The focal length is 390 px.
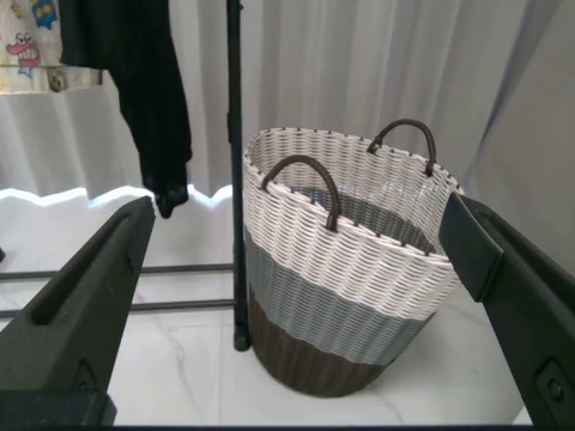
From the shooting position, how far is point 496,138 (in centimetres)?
150.2

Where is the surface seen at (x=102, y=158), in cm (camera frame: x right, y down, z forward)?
(-69.3, -21.4, 142.7)

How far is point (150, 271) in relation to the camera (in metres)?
1.089

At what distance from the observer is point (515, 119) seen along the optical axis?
1412mm

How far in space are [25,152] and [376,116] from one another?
4.227ft

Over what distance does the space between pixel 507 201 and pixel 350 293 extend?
3.498 feet

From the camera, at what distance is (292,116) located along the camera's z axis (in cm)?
142.5

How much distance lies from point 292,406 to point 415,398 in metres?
0.272

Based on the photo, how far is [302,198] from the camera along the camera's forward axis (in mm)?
615

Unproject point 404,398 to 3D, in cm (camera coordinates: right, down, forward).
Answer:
(25.6, 39.9, 85.8)

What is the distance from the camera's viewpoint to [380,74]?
54.33 inches

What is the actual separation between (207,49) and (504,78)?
1077 millimetres

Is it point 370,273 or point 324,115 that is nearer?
point 370,273

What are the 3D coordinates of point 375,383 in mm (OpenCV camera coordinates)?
(198, 378, 879)

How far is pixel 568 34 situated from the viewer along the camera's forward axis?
1224 millimetres

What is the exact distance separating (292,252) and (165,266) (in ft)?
1.959

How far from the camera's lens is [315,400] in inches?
32.65

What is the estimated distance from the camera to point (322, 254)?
24.73 inches

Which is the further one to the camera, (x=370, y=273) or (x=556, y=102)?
(x=556, y=102)

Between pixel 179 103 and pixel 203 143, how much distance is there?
0.581 m

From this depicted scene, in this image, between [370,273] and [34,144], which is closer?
[370,273]

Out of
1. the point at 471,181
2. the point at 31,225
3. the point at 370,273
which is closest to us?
the point at 370,273

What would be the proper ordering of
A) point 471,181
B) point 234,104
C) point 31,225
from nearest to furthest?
point 234,104
point 31,225
point 471,181
